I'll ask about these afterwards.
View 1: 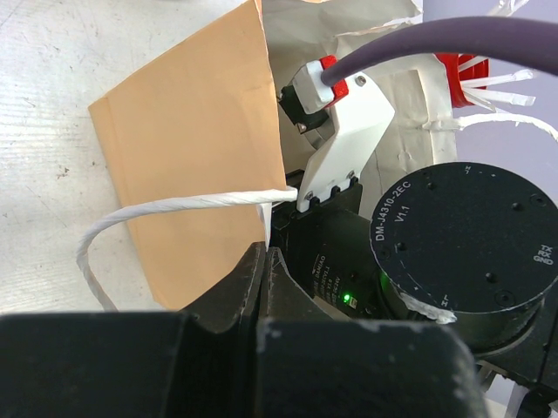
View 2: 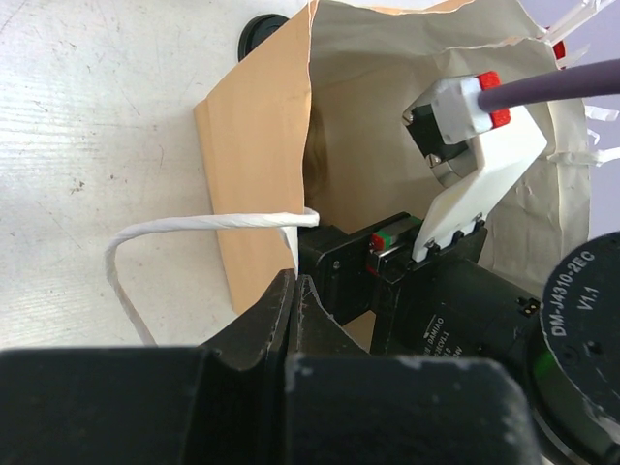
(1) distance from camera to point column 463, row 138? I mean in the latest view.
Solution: It's about 13.7 centimetres away.
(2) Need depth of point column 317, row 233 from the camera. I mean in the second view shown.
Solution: Estimated at 16.9 centimetres.
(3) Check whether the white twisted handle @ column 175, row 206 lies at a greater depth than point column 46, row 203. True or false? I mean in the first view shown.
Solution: false
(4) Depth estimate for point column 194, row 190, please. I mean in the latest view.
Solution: Maybe 36.1 centimetres.
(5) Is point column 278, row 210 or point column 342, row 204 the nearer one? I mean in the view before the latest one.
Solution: Pretty sure it's point column 278, row 210.
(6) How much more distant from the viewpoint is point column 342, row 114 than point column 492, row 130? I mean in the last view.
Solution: Close to 16.6 centimetres.
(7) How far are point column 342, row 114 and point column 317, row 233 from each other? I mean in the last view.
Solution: It's about 16.9 centimetres.
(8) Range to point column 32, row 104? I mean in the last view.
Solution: It's 27.8 centimetres away.
